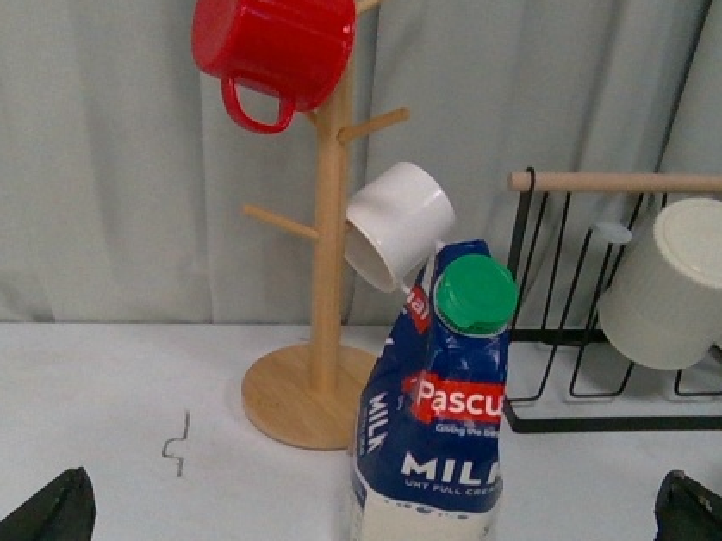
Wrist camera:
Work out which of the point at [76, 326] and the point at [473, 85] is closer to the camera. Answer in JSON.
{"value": "point at [473, 85]"}
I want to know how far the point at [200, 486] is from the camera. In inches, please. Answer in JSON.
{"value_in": 17.2}
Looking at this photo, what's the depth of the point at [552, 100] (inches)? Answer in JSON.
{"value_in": 21.5}
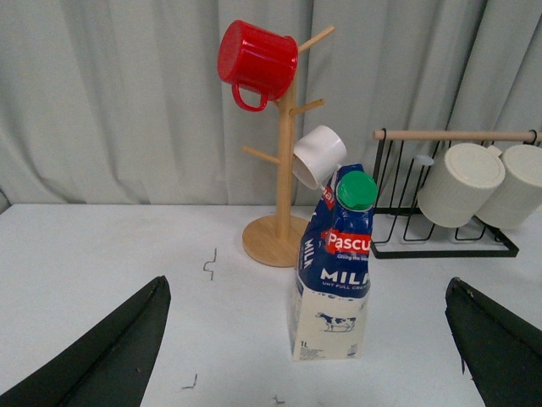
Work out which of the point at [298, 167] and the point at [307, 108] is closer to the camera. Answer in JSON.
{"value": "point at [307, 108]"}
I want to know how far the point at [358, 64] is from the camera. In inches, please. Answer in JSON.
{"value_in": 18.7}
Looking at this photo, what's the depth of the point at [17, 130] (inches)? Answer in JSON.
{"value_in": 20.9}
